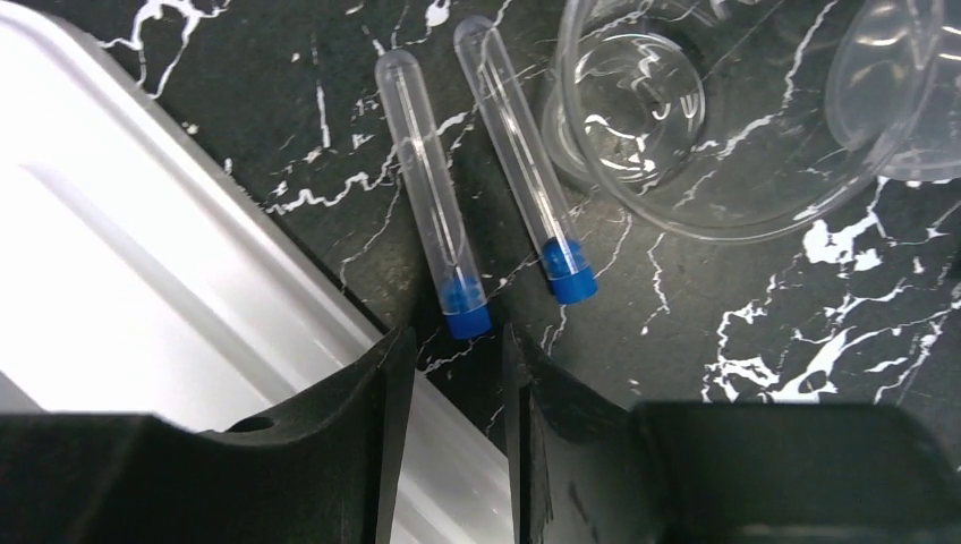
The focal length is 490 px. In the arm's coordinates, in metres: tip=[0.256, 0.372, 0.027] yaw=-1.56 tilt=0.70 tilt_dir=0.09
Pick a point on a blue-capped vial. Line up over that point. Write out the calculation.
Blue-capped vial: pixel (401, 87)
Spot straight below the gripper: (455, 335)
Gap right in the image ≈ -0.013 m
Gap up in the image ≈ 0.071 m
Image right, in the arm's axes = (cos(yaw), sin(yaw)) = (cos(-1.56), sin(-1.56)) = (0.011, -1.000)
Image up, in the arm's axes = (-sin(yaw), cos(yaw)) = (1.000, 0.011)
Move = gap right · image right + gap up · image up = -0.013 · (0.011, -1.000) + 0.071 · (1.000, 0.011) = (0.071, 0.014) m
Goal = tip + move = (0.256, 0.372) + (0.071, 0.014) = (0.327, 0.386) m
Length of the move = √(0.071² + 0.014²) = 0.072 m
Lined up already (within 0.02 m)? 0.072 ≥ 0.02, so no
